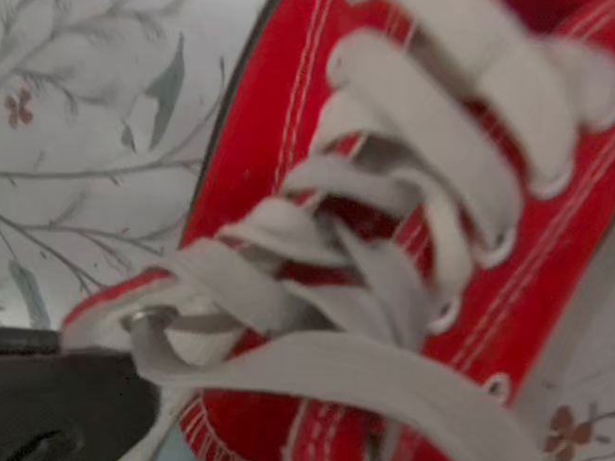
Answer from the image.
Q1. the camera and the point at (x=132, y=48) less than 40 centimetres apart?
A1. yep

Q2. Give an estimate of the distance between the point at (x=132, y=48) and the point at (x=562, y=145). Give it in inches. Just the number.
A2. 5.3

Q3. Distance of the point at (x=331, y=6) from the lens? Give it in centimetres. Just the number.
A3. 12.8

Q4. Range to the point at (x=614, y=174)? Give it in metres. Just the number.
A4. 0.124

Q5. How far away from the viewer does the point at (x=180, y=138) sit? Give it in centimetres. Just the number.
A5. 19.0

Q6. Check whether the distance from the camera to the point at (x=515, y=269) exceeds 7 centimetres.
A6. yep

